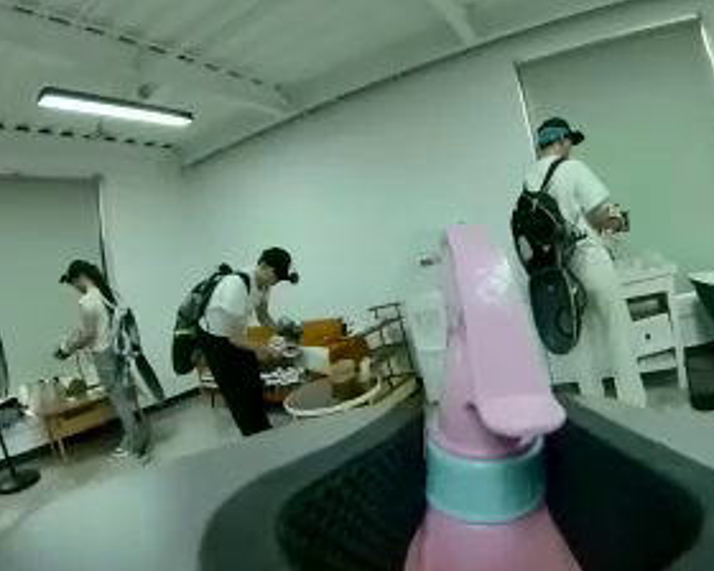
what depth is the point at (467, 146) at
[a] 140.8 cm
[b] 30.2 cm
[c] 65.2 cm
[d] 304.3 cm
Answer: [d] 304.3 cm
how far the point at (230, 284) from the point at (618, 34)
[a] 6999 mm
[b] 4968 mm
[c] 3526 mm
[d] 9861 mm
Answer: [c] 3526 mm
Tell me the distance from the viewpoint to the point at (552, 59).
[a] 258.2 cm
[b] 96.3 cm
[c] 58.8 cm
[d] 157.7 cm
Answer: [a] 258.2 cm
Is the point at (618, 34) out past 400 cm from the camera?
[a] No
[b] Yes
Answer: [a] No
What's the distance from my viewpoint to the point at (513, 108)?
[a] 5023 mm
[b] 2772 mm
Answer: [b] 2772 mm
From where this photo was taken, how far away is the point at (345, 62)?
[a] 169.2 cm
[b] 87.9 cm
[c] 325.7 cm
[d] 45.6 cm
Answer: [c] 325.7 cm
